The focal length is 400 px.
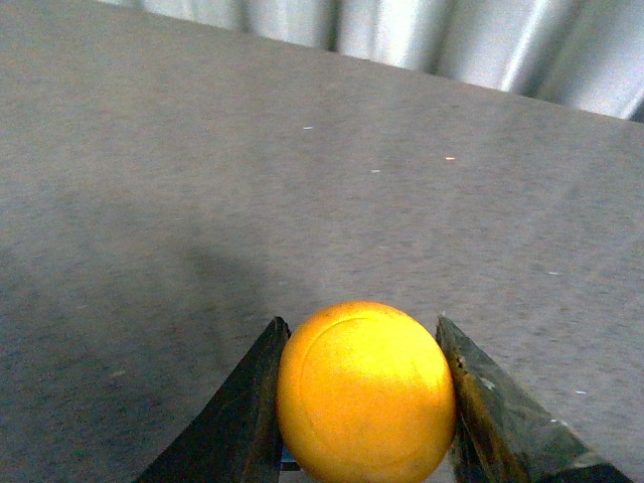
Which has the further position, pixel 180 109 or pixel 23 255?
pixel 180 109

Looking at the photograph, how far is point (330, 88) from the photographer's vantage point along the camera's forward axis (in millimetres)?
469

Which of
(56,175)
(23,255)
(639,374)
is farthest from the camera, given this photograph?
(56,175)

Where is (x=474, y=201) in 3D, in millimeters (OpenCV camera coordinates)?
(136, -41, 356)

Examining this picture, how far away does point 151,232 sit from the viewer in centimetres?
30.2

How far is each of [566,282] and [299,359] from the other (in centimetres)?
29.0

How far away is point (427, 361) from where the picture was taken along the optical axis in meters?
0.081

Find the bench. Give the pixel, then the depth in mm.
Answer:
(202, 181), 344 mm

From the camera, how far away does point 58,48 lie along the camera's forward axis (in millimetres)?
482

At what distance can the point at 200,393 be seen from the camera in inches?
8.86

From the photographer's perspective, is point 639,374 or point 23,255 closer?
point 639,374

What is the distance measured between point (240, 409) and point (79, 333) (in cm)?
22.3

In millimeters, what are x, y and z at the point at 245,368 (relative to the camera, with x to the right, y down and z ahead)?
(-15, 23, 76)

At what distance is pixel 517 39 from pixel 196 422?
52.0 cm

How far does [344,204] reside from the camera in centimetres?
33.9

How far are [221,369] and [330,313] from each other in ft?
0.555

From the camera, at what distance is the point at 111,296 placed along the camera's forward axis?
0.263m

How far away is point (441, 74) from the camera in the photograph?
496mm
